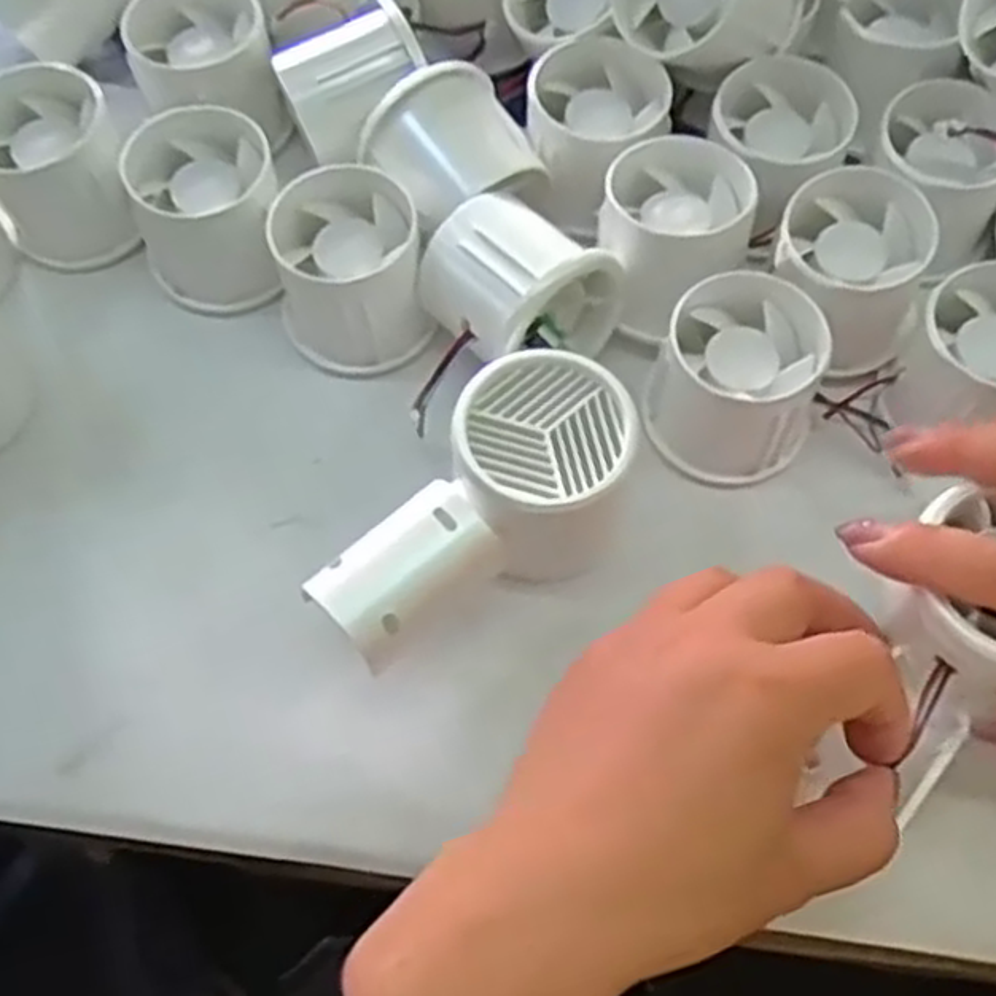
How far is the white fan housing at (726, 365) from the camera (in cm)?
37.0
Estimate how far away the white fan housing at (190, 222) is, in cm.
39.4
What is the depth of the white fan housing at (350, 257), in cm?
38.7
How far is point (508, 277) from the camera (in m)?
0.353
